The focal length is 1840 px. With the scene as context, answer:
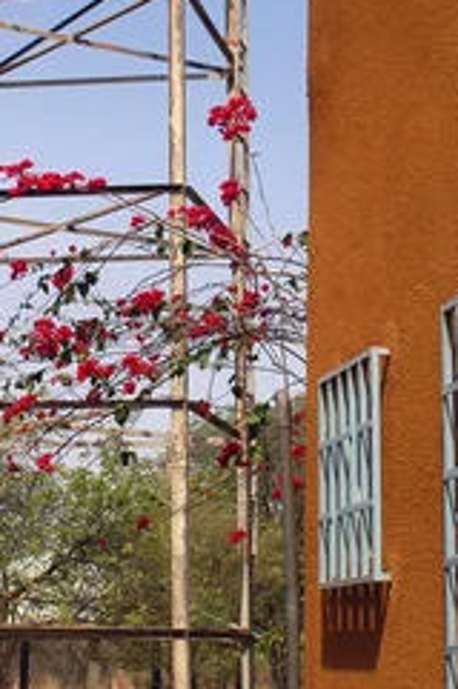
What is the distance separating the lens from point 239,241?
31.7 ft

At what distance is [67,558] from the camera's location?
2810 centimetres

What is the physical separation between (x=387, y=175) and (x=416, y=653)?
179cm

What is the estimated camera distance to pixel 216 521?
28.2 meters

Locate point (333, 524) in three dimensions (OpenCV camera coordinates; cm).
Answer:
(42, 73, 755)

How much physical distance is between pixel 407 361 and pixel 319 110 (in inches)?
68.6

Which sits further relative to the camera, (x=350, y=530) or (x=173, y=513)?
(x=173, y=513)

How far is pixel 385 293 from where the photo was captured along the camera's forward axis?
7072 millimetres

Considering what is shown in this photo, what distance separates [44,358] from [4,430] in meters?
1.52

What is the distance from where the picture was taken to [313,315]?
26.8 feet

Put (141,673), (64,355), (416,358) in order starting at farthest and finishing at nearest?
1. (141,673)
2. (64,355)
3. (416,358)

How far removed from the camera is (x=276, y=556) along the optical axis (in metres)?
26.1

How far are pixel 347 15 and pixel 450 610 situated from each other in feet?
9.04

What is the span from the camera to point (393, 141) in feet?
22.8

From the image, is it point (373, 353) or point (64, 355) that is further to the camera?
point (64, 355)

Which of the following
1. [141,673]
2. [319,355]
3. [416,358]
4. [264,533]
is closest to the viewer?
[416,358]

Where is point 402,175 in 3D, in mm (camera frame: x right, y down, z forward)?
(647, -629, 6848)

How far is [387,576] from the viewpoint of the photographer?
676 cm

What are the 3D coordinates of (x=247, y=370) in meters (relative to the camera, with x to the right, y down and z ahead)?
(0.10, 0.14, 10.41)

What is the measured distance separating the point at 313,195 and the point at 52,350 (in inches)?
80.6

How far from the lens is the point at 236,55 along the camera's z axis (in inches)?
471

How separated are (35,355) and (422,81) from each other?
3.78 metres

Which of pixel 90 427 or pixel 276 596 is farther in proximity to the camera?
pixel 276 596
